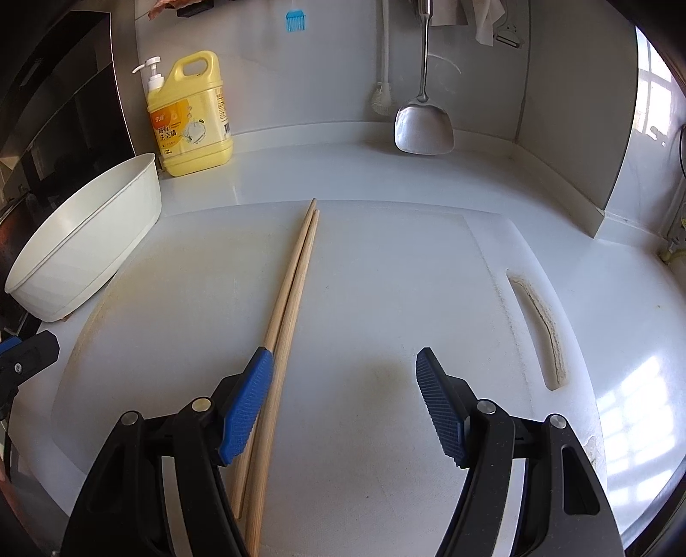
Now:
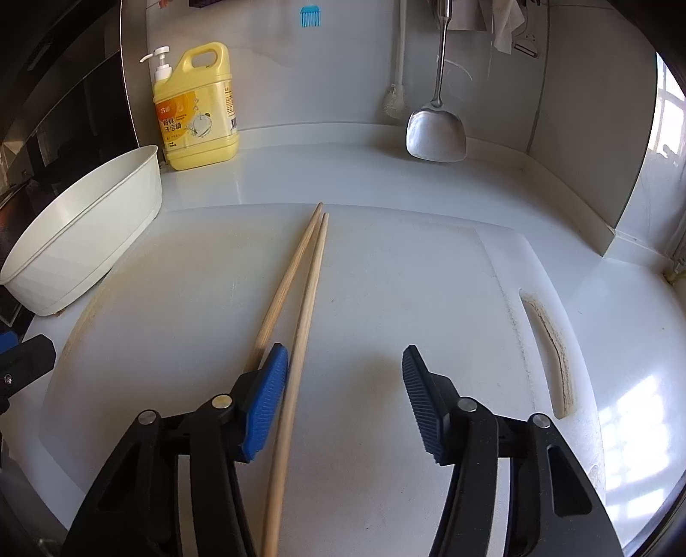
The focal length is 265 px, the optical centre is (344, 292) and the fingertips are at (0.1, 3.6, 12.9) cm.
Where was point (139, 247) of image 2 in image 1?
[142, 251]
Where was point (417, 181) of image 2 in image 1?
[407, 174]
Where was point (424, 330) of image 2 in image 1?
[415, 314]
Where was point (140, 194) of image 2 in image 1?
[140, 201]
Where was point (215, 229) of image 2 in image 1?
[215, 229]
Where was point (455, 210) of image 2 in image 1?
[443, 199]
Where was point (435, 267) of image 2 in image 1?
[424, 253]
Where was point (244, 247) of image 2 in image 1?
[243, 244]
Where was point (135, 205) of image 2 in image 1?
[135, 211]
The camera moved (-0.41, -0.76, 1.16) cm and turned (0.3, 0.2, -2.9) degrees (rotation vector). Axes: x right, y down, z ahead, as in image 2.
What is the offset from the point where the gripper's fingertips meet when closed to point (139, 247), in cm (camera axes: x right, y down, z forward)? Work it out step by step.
Same point in image 1: (142, 251)
Lens distortion: too large to triangulate
Estimated depth ≈ 19.7 cm
Right of the camera ≈ -19.9 cm
Down from the camera ≈ -4.4 cm
Offset = (right, down, depth) - fingertips = (-19.9, -4.4, 19.7) - (0.1, 3.6, 12.9) = (-20.0, -8.0, 6.8) cm
If I closed now, would that point be between the fingertips? no
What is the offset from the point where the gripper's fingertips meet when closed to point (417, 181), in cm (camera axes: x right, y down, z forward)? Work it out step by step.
Same point in image 1: (407, 174)
Lens distortion: small
With the camera's turn undone = (407, 174) rotated by (-0.3, -0.2, 2.9) degrees = (412, 179)
Shift in x = 412 - 417 = -5 px, too small to triangulate
Estimated depth ≈ 29.5 cm
Right of the camera ≈ 9.0 cm
Down from the camera ≈ -13.7 cm
Offset = (right, down, depth) - fingertips = (9.0, -13.7, 29.5) - (0.1, 3.6, 12.9) = (8.9, -17.3, 16.6) cm
If I closed now, would that point be between the fingertips? no
